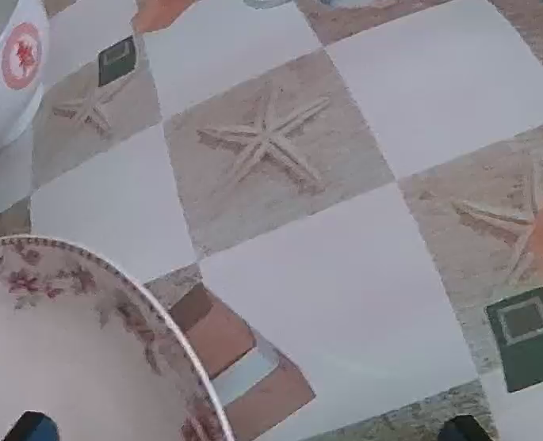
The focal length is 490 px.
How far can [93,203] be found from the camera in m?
0.178

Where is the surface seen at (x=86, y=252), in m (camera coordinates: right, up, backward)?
(-0.052, -0.008, -0.130)

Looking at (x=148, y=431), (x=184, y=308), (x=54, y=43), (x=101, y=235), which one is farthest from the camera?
(x=54, y=43)

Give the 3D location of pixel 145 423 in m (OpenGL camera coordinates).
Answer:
(-0.037, -0.059, -0.130)

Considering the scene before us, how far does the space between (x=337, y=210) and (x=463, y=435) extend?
76 millimetres

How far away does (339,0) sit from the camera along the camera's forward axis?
7.15 inches

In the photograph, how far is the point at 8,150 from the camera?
211 mm

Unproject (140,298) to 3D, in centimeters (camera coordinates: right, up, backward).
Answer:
(-3.3, -1.9, -11.9)

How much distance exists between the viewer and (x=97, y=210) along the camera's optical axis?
17.5 centimetres

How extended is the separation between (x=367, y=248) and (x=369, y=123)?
4.3 cm

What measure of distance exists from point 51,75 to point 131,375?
0.166 metres

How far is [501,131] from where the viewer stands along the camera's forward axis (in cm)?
14.0

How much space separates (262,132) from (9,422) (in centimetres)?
14.0

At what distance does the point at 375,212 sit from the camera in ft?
0.468

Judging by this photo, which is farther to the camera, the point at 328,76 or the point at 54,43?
the point at 54,43

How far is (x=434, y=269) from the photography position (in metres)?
0.131

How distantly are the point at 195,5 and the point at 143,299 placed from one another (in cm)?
15.0

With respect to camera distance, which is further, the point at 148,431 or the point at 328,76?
the point at 328,76

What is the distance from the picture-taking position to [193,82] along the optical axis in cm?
18.7

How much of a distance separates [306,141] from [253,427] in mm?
91

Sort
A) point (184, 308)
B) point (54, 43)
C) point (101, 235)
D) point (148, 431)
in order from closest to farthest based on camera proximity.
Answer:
1. point (148, 431)
2. point (184, 308)
3. point (101, 235)
4. point (54, 43)

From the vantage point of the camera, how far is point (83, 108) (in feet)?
0.668
